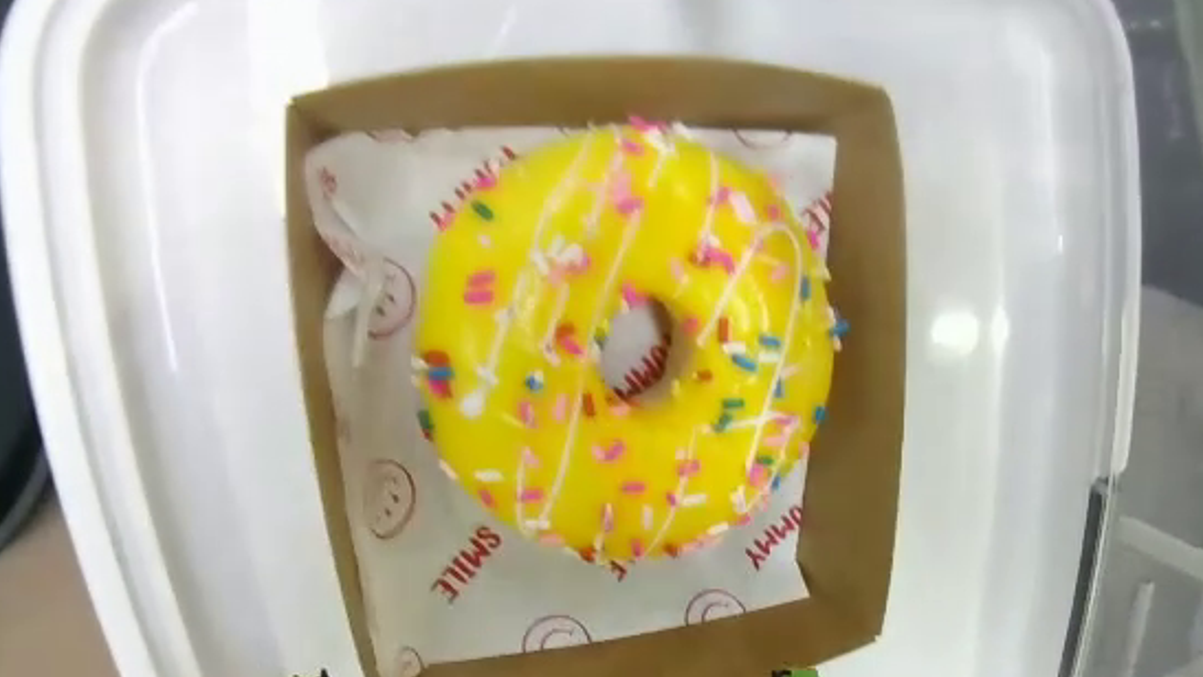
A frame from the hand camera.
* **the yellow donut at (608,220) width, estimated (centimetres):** 8.8
